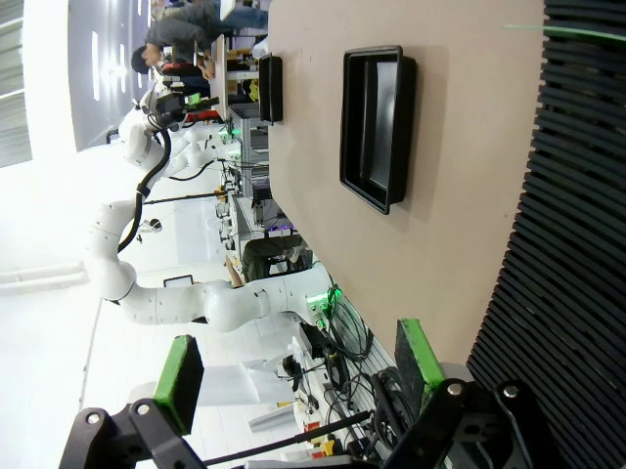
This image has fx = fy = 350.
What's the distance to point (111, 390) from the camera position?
271.7 cm
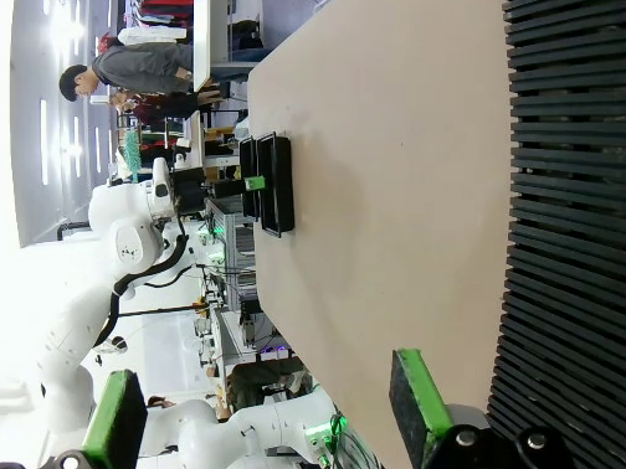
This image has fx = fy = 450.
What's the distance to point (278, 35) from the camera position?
344.0 cm
